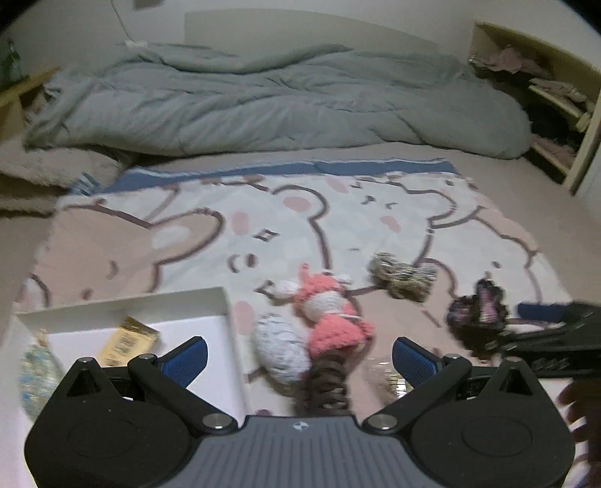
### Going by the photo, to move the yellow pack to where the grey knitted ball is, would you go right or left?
right

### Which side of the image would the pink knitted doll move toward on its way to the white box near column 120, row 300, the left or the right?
left

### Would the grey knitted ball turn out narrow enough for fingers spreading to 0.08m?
yep

